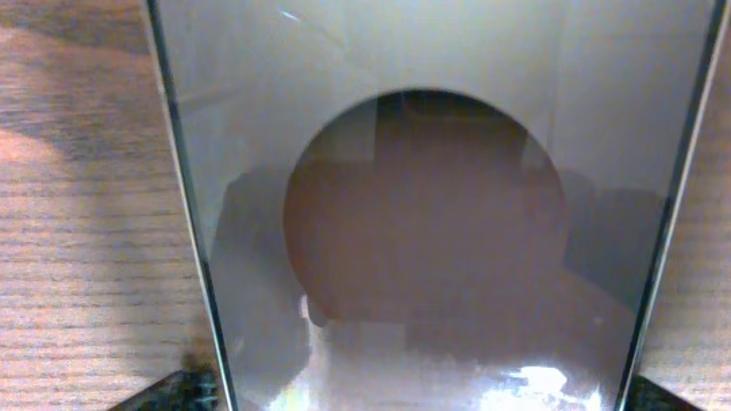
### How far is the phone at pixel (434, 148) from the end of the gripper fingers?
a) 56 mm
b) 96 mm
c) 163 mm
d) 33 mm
a) 56 mm

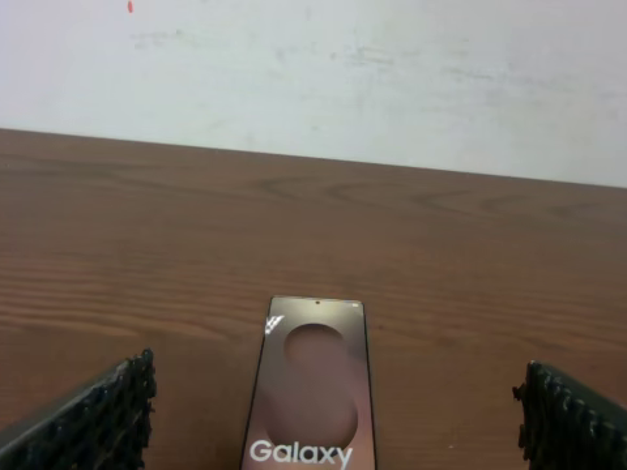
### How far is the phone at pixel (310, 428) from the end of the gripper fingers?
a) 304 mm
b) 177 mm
b) 177 mm

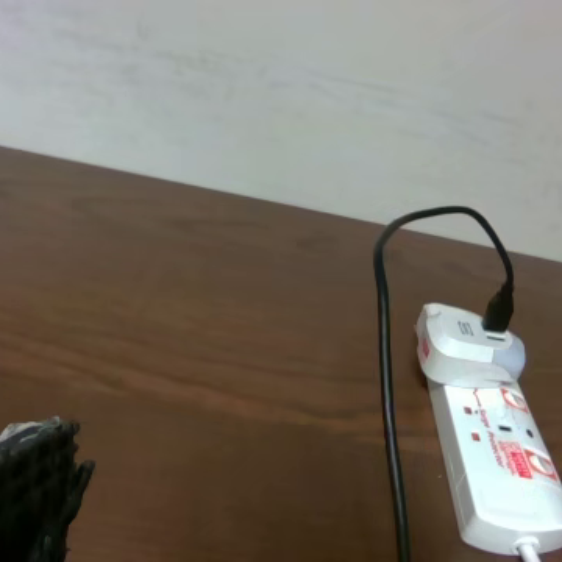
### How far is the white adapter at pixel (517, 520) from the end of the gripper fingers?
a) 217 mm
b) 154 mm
a) 217 mm

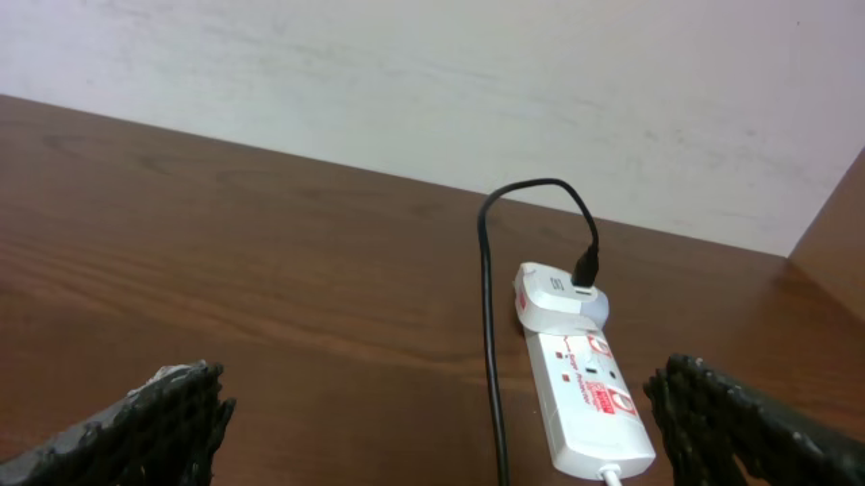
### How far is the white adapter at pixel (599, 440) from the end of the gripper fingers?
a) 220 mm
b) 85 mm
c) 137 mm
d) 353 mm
a) 220 mm

